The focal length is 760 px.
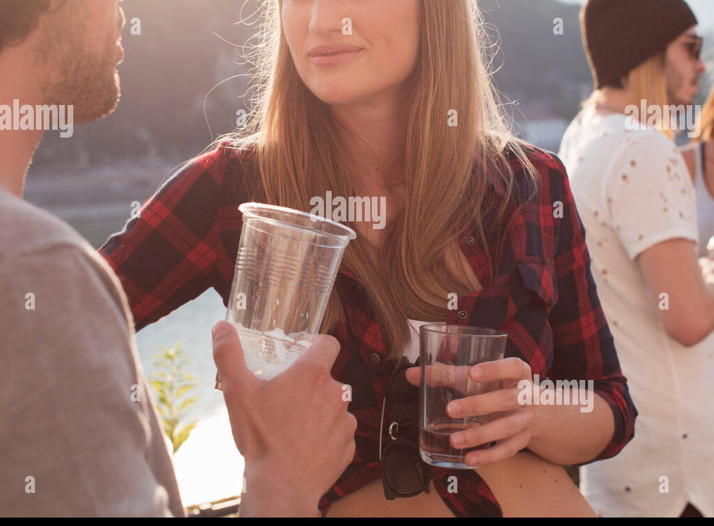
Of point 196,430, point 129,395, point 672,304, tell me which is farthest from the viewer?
point 196,430

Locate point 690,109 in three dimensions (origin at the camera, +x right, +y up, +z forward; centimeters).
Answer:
(149, 68, 339)

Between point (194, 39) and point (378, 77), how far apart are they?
19288 mm

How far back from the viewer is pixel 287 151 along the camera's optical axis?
194 cm

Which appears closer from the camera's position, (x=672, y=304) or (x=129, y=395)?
(x=129, y=395)

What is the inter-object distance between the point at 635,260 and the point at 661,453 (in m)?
0.65

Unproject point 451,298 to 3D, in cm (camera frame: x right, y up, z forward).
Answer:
(23, -9, 183)

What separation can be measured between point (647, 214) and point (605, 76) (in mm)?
687

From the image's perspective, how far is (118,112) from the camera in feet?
69.4

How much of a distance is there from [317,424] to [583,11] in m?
2.41

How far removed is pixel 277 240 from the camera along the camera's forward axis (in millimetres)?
1241

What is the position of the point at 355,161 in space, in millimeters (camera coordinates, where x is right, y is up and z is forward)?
(-5, 274, 2046)

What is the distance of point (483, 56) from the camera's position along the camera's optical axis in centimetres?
230

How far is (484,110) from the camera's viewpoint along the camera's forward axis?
7.17 feet

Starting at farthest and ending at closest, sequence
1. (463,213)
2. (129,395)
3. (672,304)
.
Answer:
1. (672,304)
2. (463,213)
3. (129,395)

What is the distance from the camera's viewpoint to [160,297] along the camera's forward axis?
1.79 m

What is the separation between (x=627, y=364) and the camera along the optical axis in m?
2.63

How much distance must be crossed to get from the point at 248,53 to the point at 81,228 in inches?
399

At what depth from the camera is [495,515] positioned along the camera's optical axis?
1.67 metres

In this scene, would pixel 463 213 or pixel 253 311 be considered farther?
pixel 463 213

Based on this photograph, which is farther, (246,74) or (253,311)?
(246,74)

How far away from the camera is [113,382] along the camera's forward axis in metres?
0.83

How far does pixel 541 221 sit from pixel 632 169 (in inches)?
29.2
